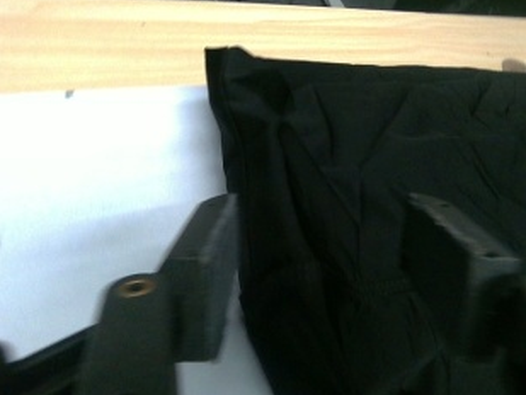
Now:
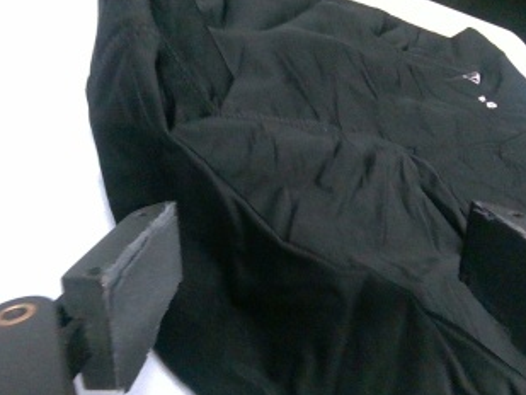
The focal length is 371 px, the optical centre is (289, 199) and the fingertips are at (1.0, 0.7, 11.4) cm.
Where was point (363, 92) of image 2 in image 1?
[484, 196]
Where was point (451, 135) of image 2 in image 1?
out of view
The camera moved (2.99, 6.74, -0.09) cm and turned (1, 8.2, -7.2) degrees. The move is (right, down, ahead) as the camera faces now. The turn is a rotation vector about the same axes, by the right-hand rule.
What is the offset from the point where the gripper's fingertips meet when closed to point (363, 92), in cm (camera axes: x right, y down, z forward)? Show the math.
In image 1: (484, 196)
Lens distortion: small
Without the rotation = (484, 196) rotated by (-1, -8.2, 7.2) degrees = (419, 222)
Shift in y = 222 − 92 = 130 px
Pixels from centre = 222 − 199 = 23 px
Depth = (focal length × move down − pixels from centre × move ahead) / shift = (371 × 6.74 − 23 × (-0.09)) / 130 = (2500.54 − (-2.07)) / 130 = 2502.61 / 130 = 19.3 cm
Right of the camera = (x − centre x) × depth / focal length = (363 − 289) × 19.3 / 371 = 3.8 cm
Down from the camera = (y − centre y) × depth / focal length = (92 − 199) × 19.3 / 371 = -5.6 cm
From the fingertips = (right, down, depth) − fingertips = (3.8, -5.6, 19.3) − (1.0, 0.7, 11.4) = (2.8, -6.3, 7.9) cm
Between the fingers? no
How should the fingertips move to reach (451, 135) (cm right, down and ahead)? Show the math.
In image 1: out of view, so can't triangulate
Depth ≈ 22.1 cm
Right of the camera = (x − centre x) × depth / focal length = (451 − 289) × 22.1 / 371 = 9.7 cm
Down from the camera = (y − centre y) × depth / focal length = (135 − 199) × 22.1 / 371 = -3.8 cm
From the fingertips = (right, down, depth) − fingertips = (9.7, -3.8, 22.1) − (1.0, 0.7, 11.4) = (8.7, -4.5, 10.7) cm
Between the fingers? no
